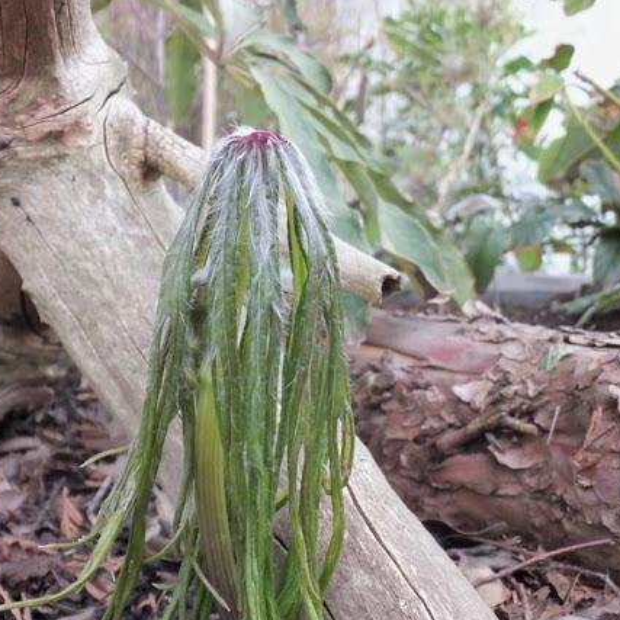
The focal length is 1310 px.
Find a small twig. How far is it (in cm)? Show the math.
Pixel: (542, 558)
Endpoints: (474, 582), (613, 539)
Apparent span = √((613 - 474)² + (582 - 539)²) = 145 px
Real span ≈ 6.3 cm
Depth = focal length × real span / apparent span = 1310 × 6.3 / 145 = 56.9 cm
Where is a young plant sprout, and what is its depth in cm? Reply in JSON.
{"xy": [247, 423], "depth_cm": 40.5}
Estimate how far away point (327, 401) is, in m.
0.414
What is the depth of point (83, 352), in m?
0.540
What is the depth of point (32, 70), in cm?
53.4
